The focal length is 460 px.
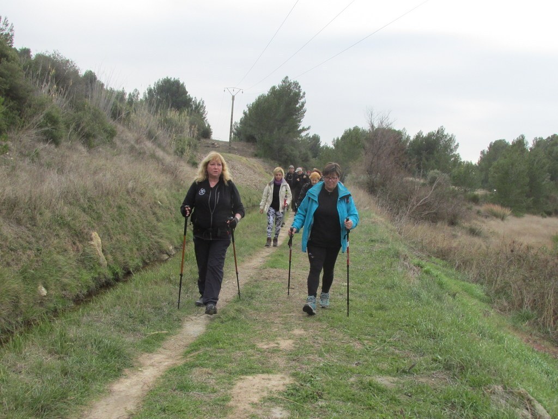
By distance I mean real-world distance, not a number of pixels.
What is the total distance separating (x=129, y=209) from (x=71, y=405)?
29.2 ft

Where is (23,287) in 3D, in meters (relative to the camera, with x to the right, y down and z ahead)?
(-3.98, 1.21, 7.11)

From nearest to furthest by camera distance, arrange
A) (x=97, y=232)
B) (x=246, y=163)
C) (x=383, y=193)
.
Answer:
(x=97, y=232) < (x=383, y=193) < (x=246, y=163)

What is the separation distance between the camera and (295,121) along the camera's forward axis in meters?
49.2

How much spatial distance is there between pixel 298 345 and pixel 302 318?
1.12m

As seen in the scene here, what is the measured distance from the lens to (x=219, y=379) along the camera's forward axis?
4359 millimetres

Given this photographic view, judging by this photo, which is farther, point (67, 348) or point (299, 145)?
point (299, 145)

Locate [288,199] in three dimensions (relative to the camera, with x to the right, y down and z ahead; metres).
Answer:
(0.26, -0.29, 12.61)

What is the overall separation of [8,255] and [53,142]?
782 centimetres

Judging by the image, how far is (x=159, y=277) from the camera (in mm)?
8578

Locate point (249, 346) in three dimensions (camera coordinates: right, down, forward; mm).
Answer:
(-343, 1582, 5285)

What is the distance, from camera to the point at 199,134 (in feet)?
148

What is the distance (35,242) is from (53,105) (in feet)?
27.3

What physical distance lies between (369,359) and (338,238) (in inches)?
76.1

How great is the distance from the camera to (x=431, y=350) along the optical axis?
16.3 feet

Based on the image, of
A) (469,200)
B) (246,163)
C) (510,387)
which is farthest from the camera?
(469,200)

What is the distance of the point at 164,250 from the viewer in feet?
40.0

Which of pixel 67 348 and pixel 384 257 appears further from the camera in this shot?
pixel 384 257

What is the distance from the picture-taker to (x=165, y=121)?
27844 millimetres

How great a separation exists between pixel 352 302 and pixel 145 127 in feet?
58.9

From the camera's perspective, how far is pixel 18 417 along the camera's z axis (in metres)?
3.46

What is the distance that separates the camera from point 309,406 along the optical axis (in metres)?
3.83
